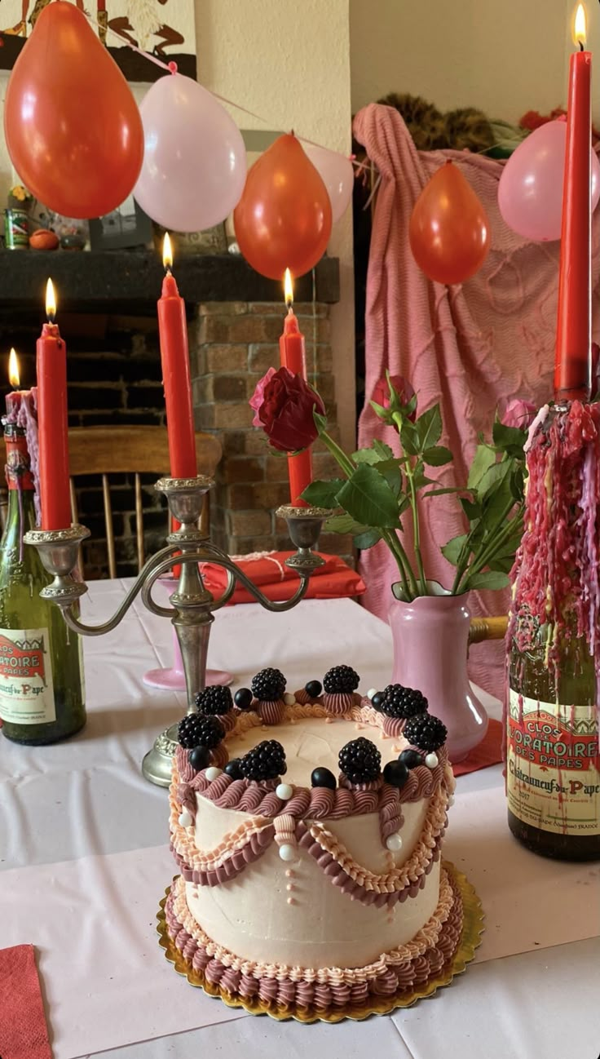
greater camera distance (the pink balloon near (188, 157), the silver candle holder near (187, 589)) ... The pink balloon.
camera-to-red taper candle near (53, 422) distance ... 80.6 cm.
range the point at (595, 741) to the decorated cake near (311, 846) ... 21.9 cm.
